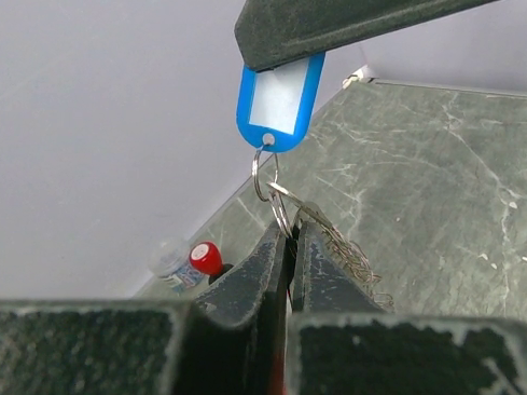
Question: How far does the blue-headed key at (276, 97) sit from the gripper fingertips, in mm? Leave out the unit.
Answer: 52

